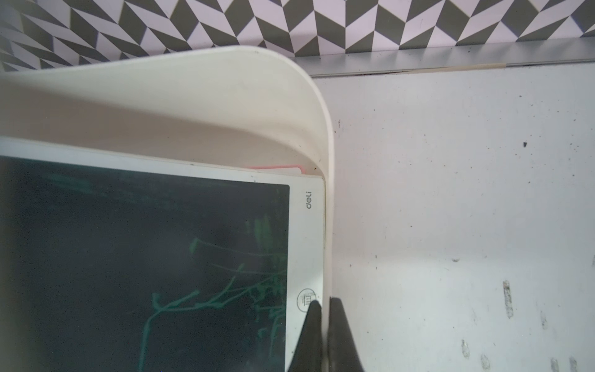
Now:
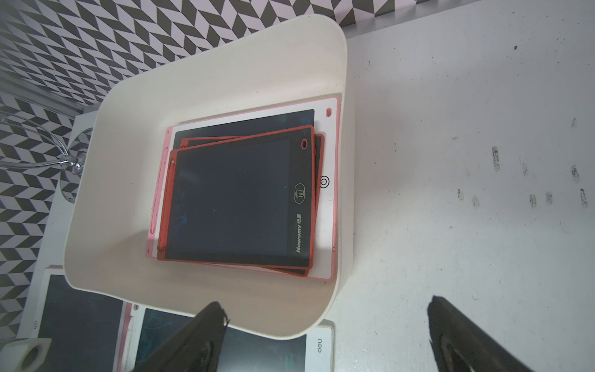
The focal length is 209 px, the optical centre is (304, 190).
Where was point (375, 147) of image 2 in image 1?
[350, 259]
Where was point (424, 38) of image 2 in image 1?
[413, 104]
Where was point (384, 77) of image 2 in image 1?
[363, 150]
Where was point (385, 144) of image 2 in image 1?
[365, 256]
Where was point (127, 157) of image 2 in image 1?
out of view
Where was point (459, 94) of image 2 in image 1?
[459, 193]
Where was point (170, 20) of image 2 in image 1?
out of view
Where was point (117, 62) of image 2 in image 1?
out of view
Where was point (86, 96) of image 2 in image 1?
out of view
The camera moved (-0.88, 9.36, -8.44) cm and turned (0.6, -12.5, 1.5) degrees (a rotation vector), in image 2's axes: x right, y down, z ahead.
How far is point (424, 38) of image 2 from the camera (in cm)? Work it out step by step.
Same point in image 1: (413, 104)
Lens distortion: small, but non-square pixels can throw off triangulation
Depth ≈ 24.2 cm
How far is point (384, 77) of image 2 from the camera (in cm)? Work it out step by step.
Same point in image 1: (363, 150)
Lens distortion: small, but non-square pixels can throw off triangulation
Depth ≈ 24.7 cm
